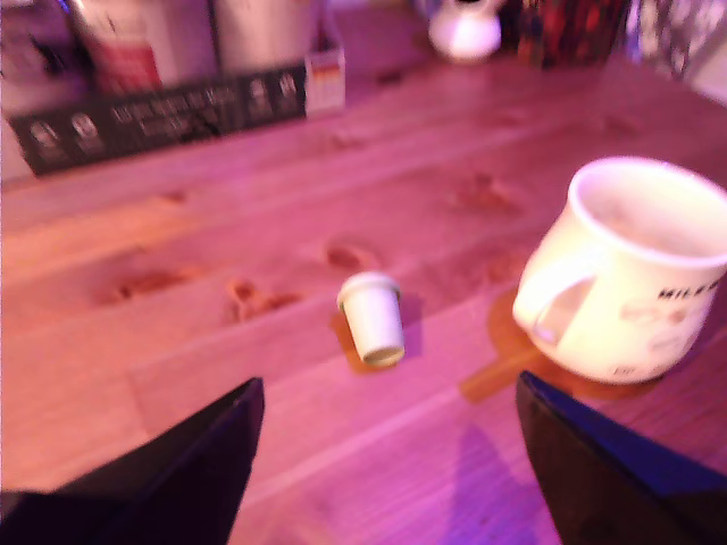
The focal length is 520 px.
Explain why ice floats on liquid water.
Ice floats because it is less dense than liquid water.
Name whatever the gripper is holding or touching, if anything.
Nothing, the gripper is empty.
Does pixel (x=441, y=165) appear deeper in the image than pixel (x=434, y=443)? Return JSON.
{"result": true}
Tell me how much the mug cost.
Can't tell from the photo.
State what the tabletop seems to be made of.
The tabletop seems to be made of wood.
